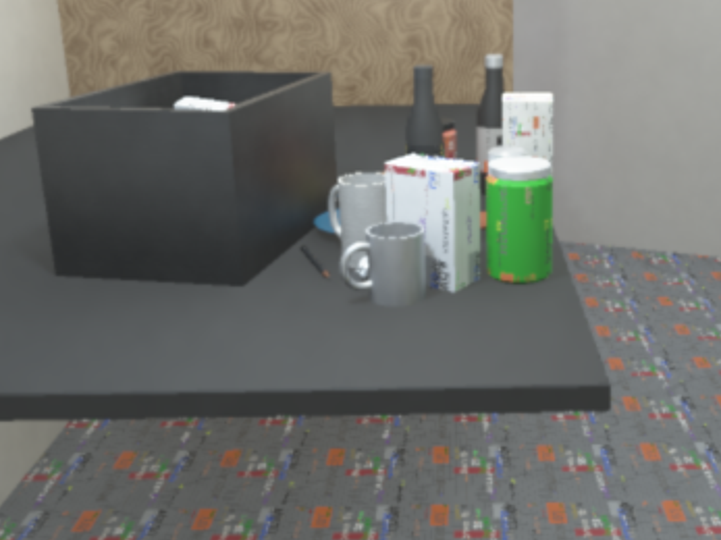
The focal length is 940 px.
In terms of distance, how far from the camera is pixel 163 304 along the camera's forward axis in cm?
116.0

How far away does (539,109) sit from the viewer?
1.313 metres

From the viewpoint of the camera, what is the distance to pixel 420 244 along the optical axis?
1.105 m

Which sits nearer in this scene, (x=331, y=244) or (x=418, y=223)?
(x=418, y=223)

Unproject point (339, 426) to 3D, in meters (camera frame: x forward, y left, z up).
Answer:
(2.501, 0.052, -0.409)

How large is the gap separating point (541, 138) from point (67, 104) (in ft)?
2.087

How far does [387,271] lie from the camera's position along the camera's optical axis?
110.1 centimetres

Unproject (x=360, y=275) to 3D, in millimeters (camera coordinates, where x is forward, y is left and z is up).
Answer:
(1168, -1, -6)

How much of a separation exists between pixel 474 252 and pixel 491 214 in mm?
52

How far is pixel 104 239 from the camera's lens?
124.1 cm

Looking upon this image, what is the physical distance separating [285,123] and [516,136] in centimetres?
32.5

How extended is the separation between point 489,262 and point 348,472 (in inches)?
48.06

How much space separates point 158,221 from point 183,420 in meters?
1.470

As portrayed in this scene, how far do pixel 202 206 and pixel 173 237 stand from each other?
0.198 ft

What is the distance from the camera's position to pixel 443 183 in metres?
1.113

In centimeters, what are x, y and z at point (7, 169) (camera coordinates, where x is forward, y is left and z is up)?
(192.8, 68.6, 19.8)

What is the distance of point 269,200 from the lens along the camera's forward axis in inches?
49.93

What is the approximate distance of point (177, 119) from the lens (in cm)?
115.7

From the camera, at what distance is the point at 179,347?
3.383 feet
